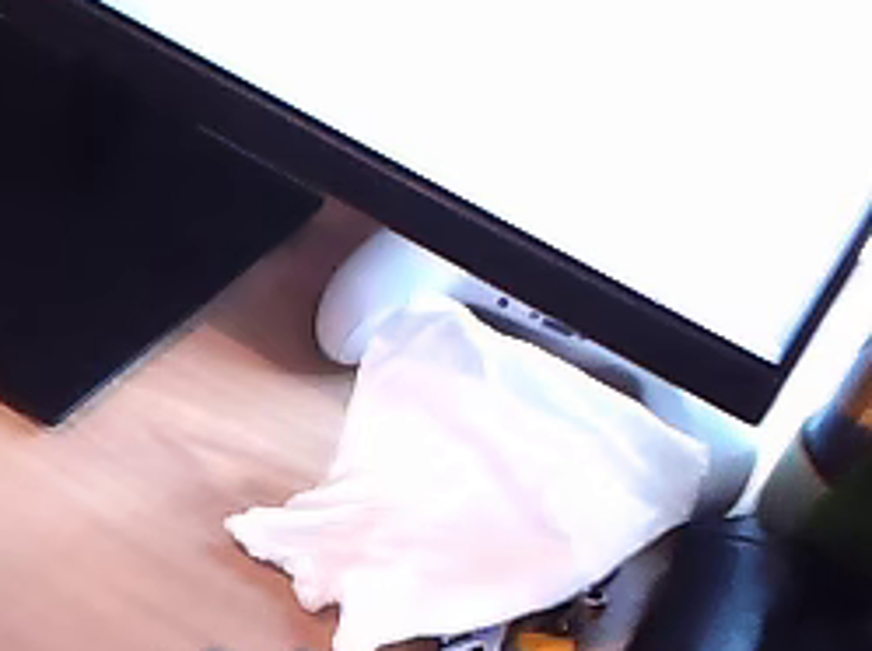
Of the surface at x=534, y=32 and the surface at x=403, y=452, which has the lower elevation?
The surface at x=403, y=452.

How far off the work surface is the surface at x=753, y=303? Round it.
0.14m.

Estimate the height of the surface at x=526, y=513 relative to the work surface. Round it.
0.04m.

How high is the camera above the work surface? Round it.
0.36m.

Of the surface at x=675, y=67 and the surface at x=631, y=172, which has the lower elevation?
The surface at x=631, y=172.

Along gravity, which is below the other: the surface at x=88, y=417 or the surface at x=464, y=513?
The surface at x=88, y=417.

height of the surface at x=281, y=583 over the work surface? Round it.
0.00m.

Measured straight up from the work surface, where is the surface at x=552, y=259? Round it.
0.13m.

